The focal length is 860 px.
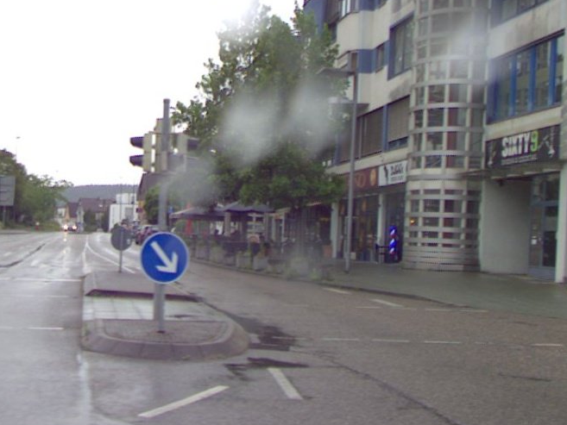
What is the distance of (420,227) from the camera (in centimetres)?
3127

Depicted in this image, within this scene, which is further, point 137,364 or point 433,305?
point 433,305

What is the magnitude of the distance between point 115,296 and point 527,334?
7.33 meters

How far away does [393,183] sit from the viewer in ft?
130

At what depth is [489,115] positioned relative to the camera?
107 ft

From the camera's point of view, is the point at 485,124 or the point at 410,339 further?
the point at 485,124

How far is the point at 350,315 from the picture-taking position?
15.3 m

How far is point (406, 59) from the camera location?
39.7m

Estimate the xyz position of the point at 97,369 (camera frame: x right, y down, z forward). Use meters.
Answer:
(-1.83, 1.50, 8.30)

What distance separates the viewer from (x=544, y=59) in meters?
31.5

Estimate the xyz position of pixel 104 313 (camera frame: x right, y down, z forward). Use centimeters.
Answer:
(-282, 154, 1333)

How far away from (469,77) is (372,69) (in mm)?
12708

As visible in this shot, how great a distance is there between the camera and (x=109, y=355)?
9.24 metres

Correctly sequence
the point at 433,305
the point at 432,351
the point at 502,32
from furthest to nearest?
the point at 502,32 → the point at 433,305 → the point at 432,351

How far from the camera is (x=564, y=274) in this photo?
86.1ft

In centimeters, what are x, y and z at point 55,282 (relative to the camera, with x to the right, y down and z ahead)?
(-538, 161, 1977)

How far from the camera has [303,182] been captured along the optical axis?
3227cm

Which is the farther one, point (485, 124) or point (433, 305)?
point (485, 124)

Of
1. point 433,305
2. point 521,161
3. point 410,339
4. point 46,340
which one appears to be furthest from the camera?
point 521,161

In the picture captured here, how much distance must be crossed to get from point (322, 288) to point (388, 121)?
65.7ft

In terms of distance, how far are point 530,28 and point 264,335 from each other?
20087 millimetres

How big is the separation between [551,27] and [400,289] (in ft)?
35.6

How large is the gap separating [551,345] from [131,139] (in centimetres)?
624
